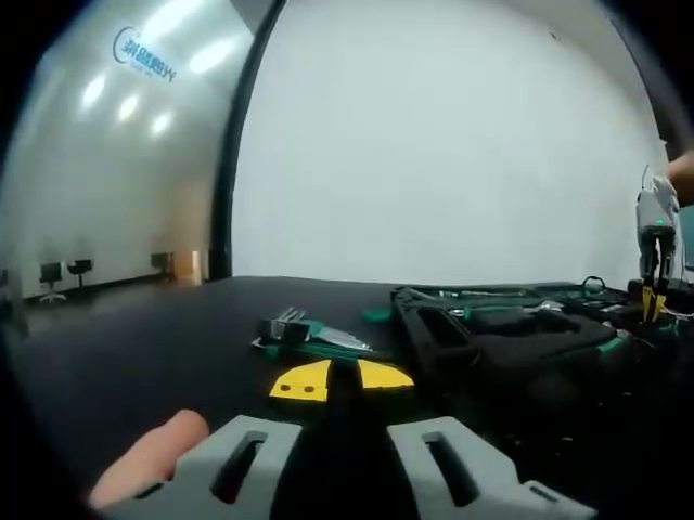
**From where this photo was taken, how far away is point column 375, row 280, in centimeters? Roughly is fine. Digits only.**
63

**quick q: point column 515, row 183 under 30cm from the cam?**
Nope.

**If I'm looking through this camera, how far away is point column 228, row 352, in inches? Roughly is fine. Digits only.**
7

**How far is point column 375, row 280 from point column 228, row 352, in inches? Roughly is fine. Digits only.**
19

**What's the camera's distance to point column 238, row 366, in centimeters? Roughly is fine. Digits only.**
16

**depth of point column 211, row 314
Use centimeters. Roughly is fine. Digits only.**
26

